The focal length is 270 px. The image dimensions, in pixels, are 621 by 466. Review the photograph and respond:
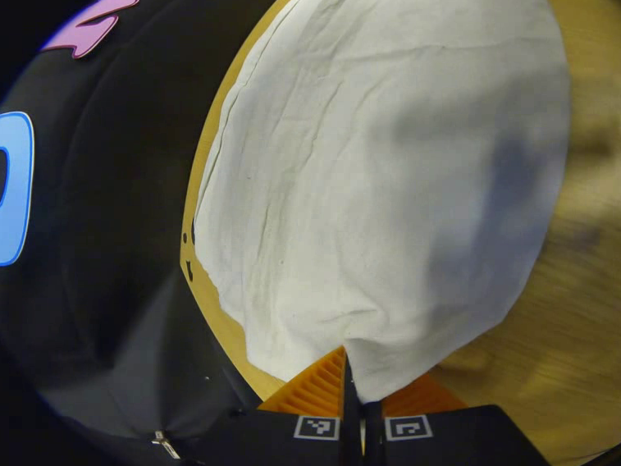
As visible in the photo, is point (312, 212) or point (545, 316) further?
point (312, 212)

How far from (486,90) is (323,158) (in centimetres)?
10.8

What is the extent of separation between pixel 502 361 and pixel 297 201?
16.7 cm

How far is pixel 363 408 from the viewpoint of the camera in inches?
2.97

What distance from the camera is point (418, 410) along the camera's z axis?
6.5 centimetres

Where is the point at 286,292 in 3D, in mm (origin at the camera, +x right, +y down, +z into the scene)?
(-20, 53, 205)

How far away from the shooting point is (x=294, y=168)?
18.9 centimetres

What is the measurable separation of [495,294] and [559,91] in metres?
0.099

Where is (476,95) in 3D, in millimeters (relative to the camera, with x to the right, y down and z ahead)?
(66, -67, 80)

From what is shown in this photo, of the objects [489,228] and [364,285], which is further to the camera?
[364,285]

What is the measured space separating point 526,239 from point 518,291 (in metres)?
0.025

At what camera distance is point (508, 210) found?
0.257ft

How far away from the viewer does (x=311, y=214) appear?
174 millimetres

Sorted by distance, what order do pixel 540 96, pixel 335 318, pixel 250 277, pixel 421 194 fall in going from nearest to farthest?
pixel 540 96 < pixel 421 194 < pixel 335 318 < pixel 250 277

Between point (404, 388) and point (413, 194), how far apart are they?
9.7 cm

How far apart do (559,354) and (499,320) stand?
0.035 metres

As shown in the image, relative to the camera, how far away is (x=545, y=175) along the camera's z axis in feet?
0.212

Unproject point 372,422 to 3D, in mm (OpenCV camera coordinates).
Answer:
(16, 72, 65)

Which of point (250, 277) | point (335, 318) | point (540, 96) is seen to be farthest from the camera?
point (250, 277)

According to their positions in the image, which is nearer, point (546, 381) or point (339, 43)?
point (546, 381)

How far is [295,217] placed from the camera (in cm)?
19.0

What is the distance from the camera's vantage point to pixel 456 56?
0.081 metres

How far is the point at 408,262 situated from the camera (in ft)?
0.375
